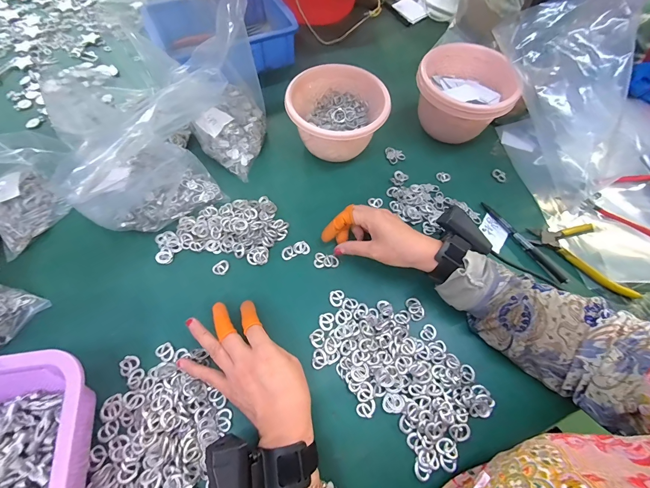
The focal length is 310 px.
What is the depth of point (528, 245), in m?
0.438
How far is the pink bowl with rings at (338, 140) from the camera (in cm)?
48.3
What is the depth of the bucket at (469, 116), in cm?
50.7
